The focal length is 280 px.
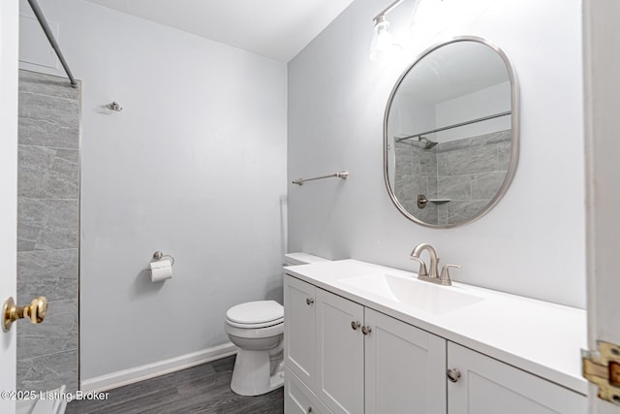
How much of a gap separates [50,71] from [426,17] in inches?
82.6

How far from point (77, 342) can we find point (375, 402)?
1846 millimetres

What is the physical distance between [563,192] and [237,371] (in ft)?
6.41

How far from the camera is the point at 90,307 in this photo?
5.89ft

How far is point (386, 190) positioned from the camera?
1.58m

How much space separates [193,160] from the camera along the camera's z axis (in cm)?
215

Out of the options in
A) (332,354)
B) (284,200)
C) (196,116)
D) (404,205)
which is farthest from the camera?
(284,200)

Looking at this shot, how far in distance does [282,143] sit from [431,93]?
1455mm

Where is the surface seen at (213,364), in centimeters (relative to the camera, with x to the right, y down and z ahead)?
(-73, 119, 212)

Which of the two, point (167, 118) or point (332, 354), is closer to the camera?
point (332, 354)

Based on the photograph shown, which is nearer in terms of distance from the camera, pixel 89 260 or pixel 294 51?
pixel 89 260

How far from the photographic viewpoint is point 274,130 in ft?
8.25

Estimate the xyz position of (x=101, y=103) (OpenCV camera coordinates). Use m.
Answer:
(-1.37, -0.68, 1.83)

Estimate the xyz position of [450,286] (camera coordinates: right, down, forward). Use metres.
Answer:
(0.59, 0.33, 1.17)

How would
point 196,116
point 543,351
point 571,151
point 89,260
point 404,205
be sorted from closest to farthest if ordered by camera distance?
point 543,351 < point 571,151 < point 404,205 < point 89,260 < point 196,116

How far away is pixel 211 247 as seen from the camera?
221cm

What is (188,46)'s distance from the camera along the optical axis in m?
2.13

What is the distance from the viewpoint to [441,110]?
4.40 feet

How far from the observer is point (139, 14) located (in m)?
1.93

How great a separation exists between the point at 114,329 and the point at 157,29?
2110 millimetres

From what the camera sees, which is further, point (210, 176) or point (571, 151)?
point (210, 176)

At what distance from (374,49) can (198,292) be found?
203 centimetres

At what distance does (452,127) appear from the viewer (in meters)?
1.29
